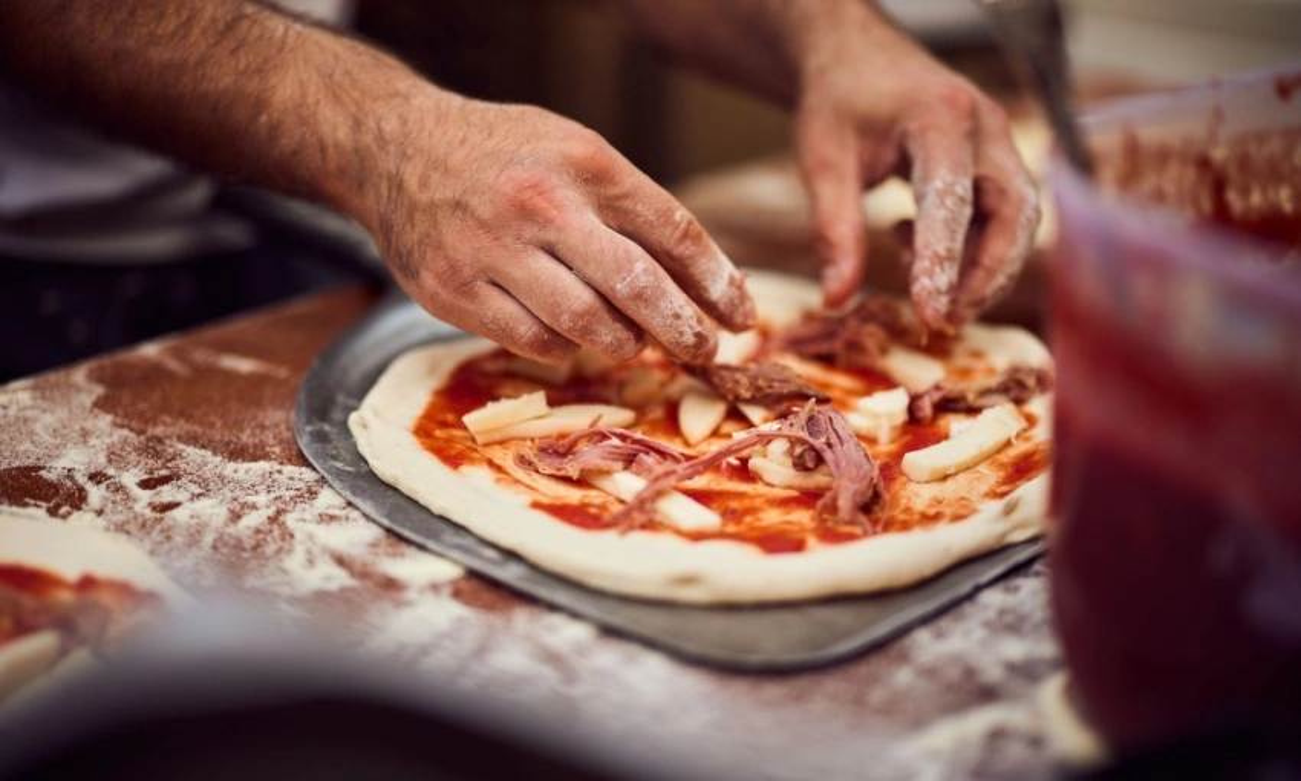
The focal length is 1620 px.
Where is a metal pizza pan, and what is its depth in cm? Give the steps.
Position in the image: (613, 613)
Endpoints: (294, 411), (876, 643)
Apparent size = sqrt((876 - 294)^2 + (643 - 411)^2) = 627 px
Real size: about 25.1 cm
Depth = focal length * real size / apparent size = 1620 * 25.1 / 627 = 64.9 cm
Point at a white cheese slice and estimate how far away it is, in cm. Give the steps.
Position in the image: (559, 423)
Endpoints: (475, 438), (635, 412)
Apparent size = sqrt((635 - 475)^2 + (438 - 412)^2) = 162 px
Real size: about 7.6 cm
Depth = focal length * real size / apparent size = 1620 * 7.6 / 162 = 76.0 cm
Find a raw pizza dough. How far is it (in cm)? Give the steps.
Position in the image: (680, 553)
Endpoints: (368, 461), (1041, 516)
Apparent size = sqrt((1041 - 368)^2 + (516 - 461)^2) = 675 px
Real size: about 27.7 cm
Depth = focal length * real size / apparent size = 1620 * 27.7 / 675 = 66.5 cm
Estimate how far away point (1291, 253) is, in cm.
68.6
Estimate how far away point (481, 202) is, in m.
0.722
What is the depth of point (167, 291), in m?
1.017
